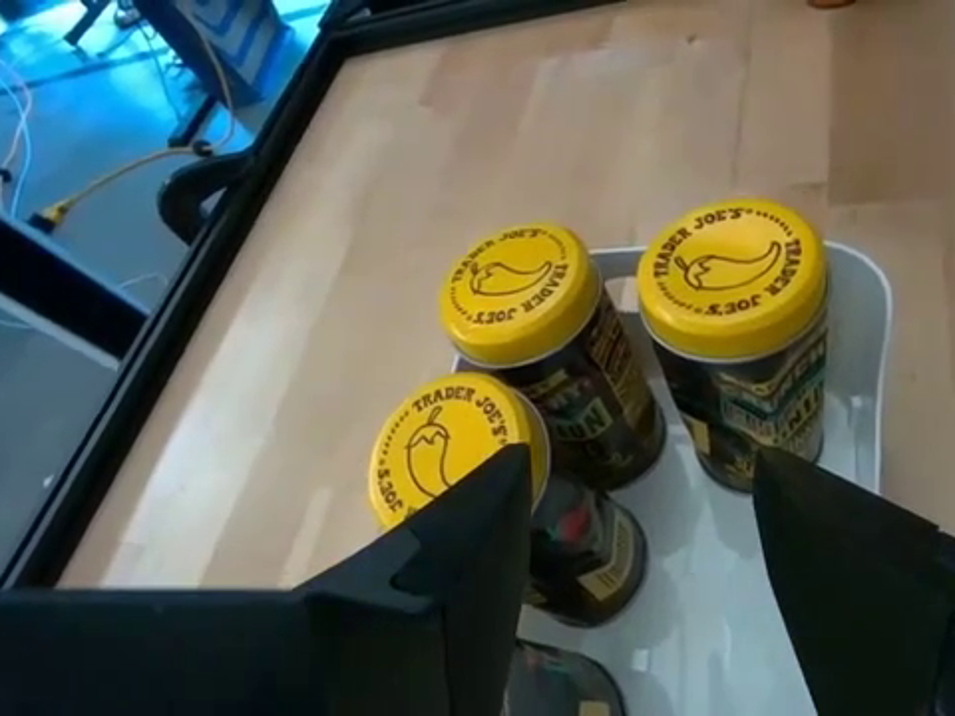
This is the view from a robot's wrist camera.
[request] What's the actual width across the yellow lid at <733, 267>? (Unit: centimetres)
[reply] Something like 4.6cm.
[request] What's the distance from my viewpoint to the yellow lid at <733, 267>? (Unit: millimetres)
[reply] It's roughly 166mm from the lens.
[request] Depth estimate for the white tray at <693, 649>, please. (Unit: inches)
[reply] 8.8in from the camera.
